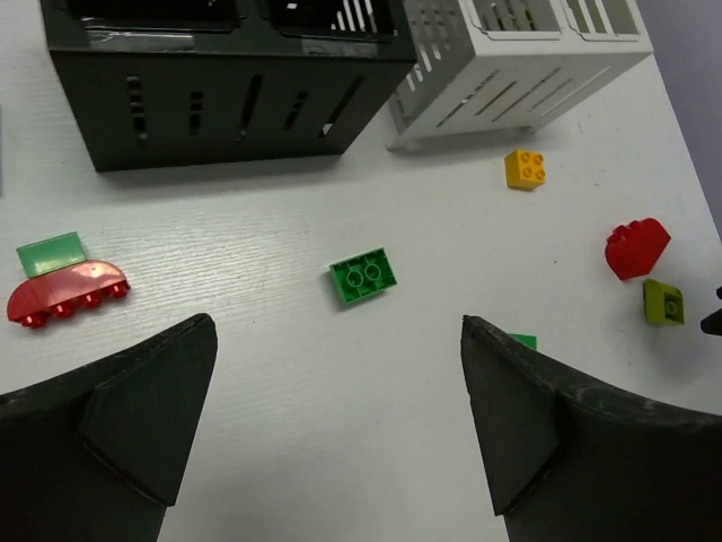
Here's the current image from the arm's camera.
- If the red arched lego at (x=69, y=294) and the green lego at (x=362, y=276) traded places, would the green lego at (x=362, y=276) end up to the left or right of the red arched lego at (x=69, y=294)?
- left
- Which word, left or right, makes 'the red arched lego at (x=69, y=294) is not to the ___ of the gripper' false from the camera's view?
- left
